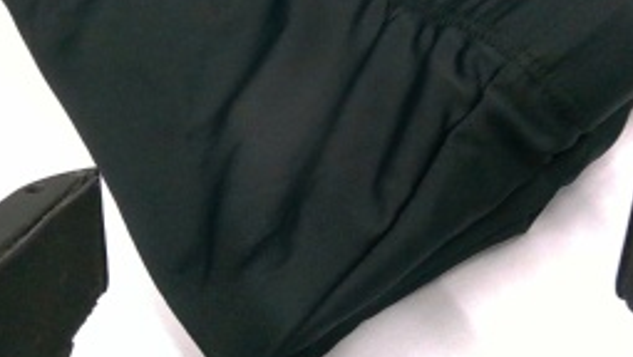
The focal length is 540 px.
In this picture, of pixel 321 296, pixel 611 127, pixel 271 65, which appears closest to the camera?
pixel 321 296

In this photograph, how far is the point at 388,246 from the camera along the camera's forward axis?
0.119 meters

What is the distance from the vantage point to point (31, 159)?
0.180 m

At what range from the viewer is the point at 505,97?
12.5cm

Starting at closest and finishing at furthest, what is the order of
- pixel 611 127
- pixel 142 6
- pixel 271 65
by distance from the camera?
1. pixel 611 127
2. pixel 271 65
3. pixel 142 6

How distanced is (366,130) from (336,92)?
0.021 m

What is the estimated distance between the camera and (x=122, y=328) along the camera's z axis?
0.145m

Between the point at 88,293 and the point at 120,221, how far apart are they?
0.256 ft

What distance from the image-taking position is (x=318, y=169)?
0.134m

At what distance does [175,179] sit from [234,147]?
0.061 feet

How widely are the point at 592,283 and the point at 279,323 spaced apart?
0.266 ft

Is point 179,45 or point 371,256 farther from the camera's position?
point 179,45

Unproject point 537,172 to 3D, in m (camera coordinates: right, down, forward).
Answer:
(0.054, -0.002, 0.133)

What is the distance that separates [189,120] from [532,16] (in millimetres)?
99

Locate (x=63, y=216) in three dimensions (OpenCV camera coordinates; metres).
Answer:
(-0.037, 0.006, 0.078)

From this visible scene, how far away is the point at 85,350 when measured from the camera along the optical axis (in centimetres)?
14.3

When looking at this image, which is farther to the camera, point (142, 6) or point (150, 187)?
point (142, 6)

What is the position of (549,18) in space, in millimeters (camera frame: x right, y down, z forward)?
(54, -37, 125)

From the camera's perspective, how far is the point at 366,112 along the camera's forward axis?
13.9 centimetres

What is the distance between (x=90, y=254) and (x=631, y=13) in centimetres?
12.4

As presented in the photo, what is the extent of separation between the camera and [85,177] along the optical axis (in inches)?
3.44

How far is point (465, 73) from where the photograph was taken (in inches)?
5.13
